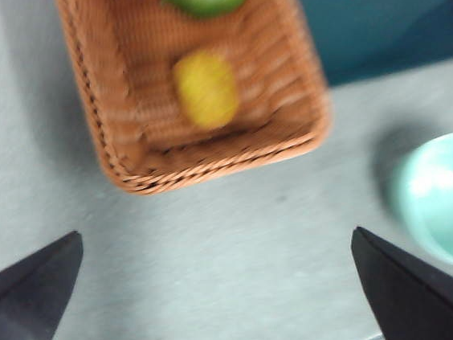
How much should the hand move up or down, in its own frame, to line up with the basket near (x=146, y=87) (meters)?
Up 0.007m
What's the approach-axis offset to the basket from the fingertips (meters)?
0.242m
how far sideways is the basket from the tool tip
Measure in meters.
Left 0.070m
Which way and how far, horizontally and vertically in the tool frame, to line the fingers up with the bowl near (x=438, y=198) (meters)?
Right 0.231m and down 0.111m
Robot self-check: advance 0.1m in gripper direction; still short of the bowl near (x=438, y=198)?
Yes
